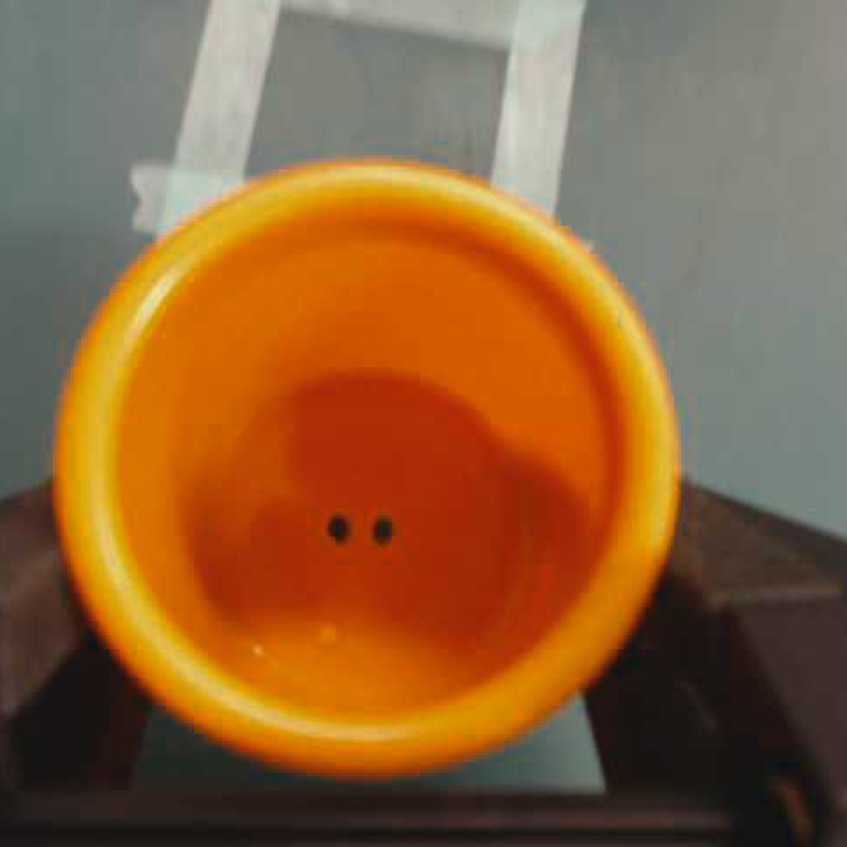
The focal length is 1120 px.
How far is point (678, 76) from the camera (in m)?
0.200
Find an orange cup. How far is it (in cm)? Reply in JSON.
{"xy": [369, 466], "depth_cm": 15.4}
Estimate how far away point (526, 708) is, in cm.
9.7
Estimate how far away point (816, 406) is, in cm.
18.8
